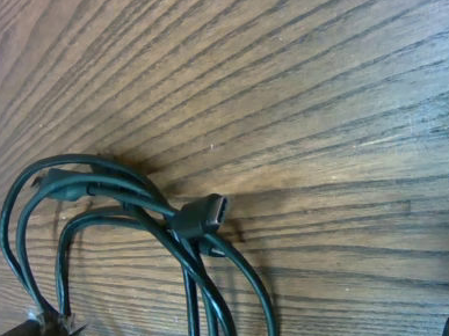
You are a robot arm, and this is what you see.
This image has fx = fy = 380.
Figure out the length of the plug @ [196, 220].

24 millimeters

